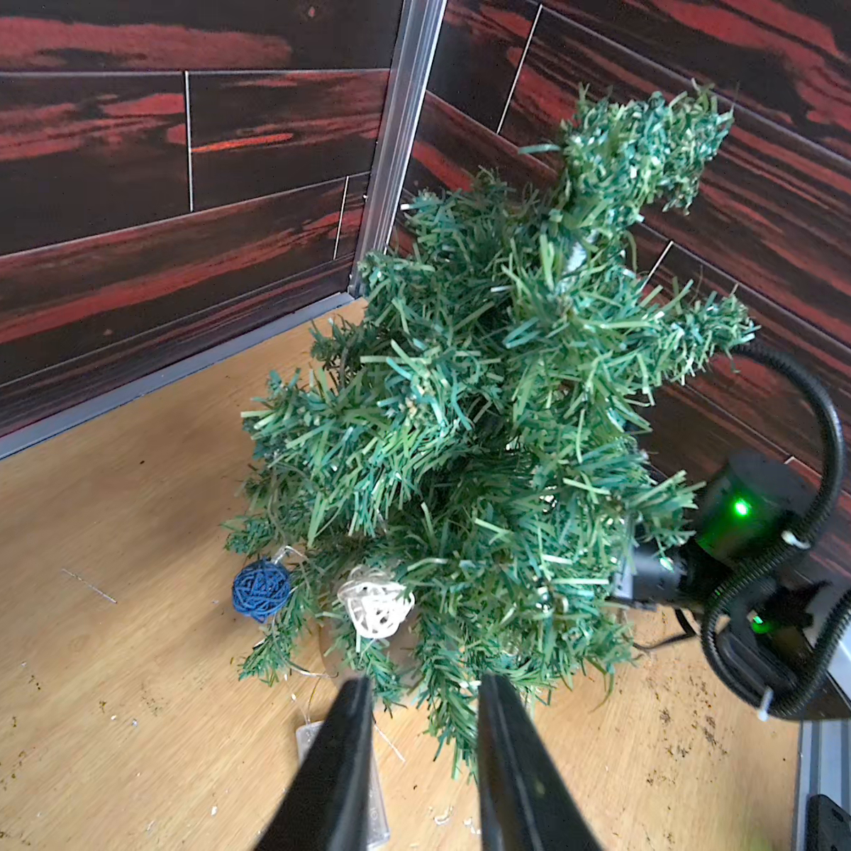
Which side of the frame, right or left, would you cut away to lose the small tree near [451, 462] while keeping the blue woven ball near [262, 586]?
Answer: right
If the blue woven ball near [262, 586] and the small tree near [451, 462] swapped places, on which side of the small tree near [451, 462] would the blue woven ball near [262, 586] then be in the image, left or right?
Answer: right
